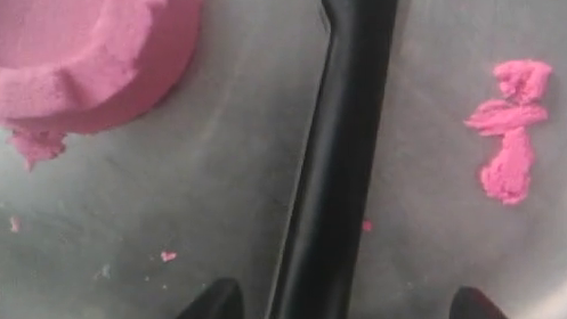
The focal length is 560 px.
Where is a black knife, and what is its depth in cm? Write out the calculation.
Location: (330, 185)
Endpoints: (299, 182), (366, 192)
Apparent size = √((366 - 299)² + (192 - 182)²) = 68 px
Real size ≈ 1.9 cm
Distance = focal length × real size / apparent size = 560 × 1.9 / 68 = 15.6 cm
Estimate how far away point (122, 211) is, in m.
0.15
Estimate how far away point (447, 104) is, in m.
0.16
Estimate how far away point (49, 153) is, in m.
0.15
